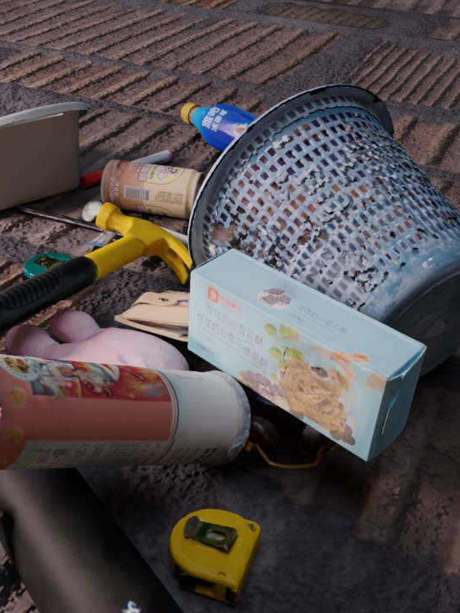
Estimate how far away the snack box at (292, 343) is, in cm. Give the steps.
Edges: (188, 299), (409, 410)
Real size across the line of sight: about 17.7 cm
Size in the image = sqrt((409 - 188)^2 + (410 - 299)^2) = 247 px
Focal length: about 780 px
Distance from the camera = focal length * real size / size in the image = 780 * 17.7 / 247 = 55.9 cm
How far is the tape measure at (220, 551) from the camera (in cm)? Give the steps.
Edges: (224, 509), (195, 593)
Real size across the line of sight: about 5.7 cm
Size in the image = sqrt((224 - 195)^2 + (593 - 509)^2) = 89 px
Distance from the camera = focal length * real size / size in the image = 780 * 5.7 / 89 = 50.0 cm
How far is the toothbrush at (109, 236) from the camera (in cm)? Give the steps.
Edges: (85, 244), (189, 243)
Real size across the line of sight: about 11.7 cm
Size in the image = sqrt((189 - 85)^2 + (244 - 243)^2) = 104 px
Distance from the camera = focal length * real size / size in the image = 780 * 11.7 / 104 = 87.8 cm
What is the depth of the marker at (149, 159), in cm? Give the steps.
Edges: (79, 183), (174, 154)
Real size across the line of sight: about 13.1 cm
Size in the image = sqrt((174 - 79)^2 + (183 - 154)^2) = 99 px
Distance from the camera = focal length * real size / size in the image = 780 * 13.1 / 99 = 103.2 cm
